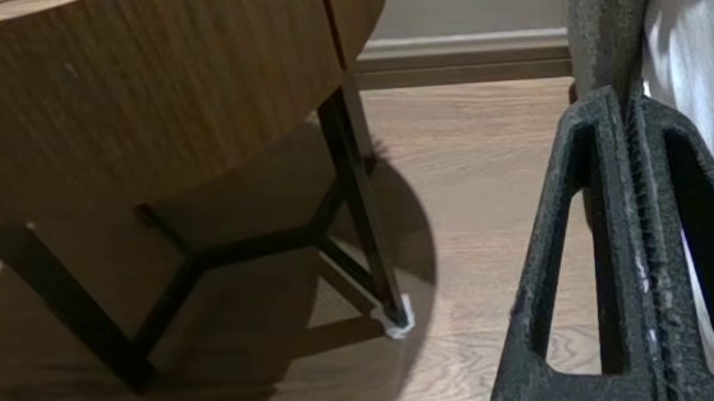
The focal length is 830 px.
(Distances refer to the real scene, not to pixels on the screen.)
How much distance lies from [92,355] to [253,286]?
0.177 m

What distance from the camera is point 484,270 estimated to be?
92.4 cm

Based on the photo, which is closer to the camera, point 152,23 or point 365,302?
point 152,23

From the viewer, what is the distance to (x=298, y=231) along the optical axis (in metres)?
0.986

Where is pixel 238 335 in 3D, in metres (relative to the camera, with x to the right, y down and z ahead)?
(-0.122, 0.143, 0.941)

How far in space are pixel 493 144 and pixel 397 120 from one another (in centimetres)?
13.0

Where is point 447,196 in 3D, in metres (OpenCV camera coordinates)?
(0.109, -0.006, 0.986)

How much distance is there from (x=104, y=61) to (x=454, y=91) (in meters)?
0.664

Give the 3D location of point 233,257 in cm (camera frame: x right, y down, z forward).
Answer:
(-13.5, 6.2, 98.6)

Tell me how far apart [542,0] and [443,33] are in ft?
0.462

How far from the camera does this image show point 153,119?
0.512 m

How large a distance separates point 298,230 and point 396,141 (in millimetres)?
168

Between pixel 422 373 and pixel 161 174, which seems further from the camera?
pixel 422 373

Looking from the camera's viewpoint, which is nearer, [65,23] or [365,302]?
[65,23]

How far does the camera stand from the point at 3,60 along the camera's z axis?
17.68 inches

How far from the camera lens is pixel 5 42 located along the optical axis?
17.32 inches

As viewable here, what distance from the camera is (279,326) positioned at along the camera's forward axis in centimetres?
93.7

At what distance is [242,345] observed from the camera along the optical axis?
0.932 metres

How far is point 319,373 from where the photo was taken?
2.941 ft

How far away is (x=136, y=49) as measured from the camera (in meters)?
0.468

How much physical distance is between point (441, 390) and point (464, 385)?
0.024 metres
